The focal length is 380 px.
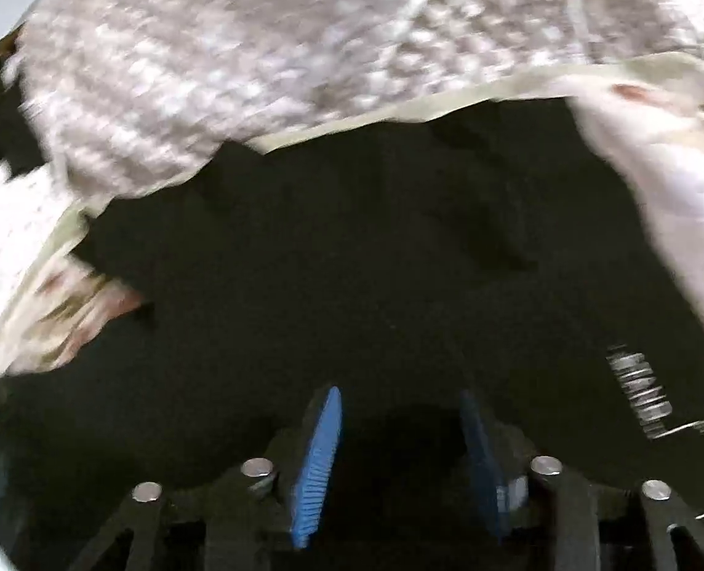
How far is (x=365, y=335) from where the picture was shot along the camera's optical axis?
0.528 feet

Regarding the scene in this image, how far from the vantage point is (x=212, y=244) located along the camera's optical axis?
267mm

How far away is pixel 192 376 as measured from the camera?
0.181 metres

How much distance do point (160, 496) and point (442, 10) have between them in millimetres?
455

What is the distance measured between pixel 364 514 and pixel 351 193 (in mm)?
196

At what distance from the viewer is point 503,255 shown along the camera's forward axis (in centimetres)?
16.6

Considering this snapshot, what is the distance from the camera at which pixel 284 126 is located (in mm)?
435

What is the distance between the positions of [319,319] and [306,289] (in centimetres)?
2.5

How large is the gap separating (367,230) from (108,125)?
493 millimetres

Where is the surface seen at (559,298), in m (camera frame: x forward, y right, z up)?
(0.139, 0.085, -0.005)

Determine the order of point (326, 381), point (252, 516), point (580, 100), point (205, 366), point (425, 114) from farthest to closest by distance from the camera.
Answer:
point (425, 114) > point (580, 100) > point (205, 366) > point (326, 381) > point (252, 516)

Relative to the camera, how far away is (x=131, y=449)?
6.42 inches

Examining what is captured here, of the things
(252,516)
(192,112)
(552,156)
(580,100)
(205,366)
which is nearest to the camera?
(252,516)

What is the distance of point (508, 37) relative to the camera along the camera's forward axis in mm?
344

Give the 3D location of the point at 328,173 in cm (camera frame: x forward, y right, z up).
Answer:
(27.9, -1.9, 8.5)

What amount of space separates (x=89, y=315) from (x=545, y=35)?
22.71 inches

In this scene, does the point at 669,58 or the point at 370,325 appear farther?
the point at 669,58

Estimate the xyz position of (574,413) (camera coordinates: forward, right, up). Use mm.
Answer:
(105, 73, -43)

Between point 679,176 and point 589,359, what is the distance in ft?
0.491

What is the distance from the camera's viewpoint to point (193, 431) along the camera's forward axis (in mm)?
158

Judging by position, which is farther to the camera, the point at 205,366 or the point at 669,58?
the point at 669,58

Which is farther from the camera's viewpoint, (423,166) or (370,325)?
(423,166)

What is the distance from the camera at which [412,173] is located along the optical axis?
24.0cm
